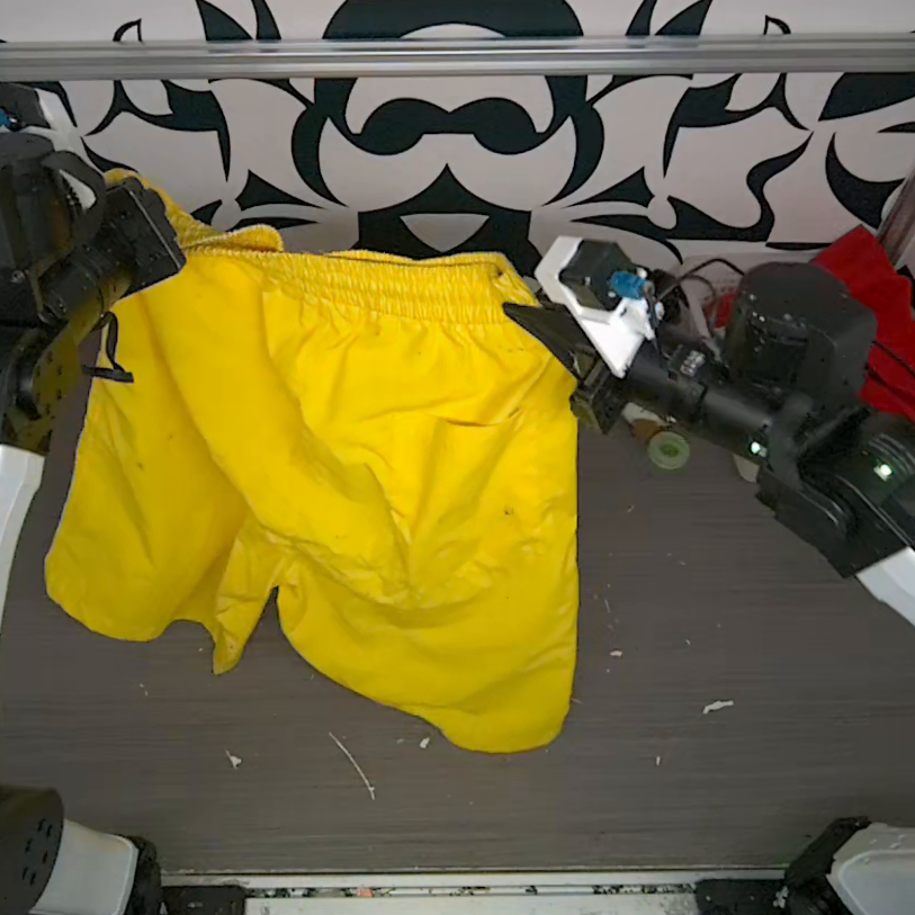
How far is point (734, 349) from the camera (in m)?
0.475
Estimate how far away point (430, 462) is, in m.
0.668
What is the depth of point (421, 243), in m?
1.187
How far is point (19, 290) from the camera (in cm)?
45.0
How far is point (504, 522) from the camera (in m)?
0.701
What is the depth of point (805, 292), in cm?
44.9
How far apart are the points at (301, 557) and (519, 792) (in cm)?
32.7
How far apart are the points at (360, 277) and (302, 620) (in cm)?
35.7
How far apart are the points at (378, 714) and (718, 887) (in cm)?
34.7
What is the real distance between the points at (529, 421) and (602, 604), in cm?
39.9
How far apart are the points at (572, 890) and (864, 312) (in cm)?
60.8
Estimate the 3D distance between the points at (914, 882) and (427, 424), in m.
0.460
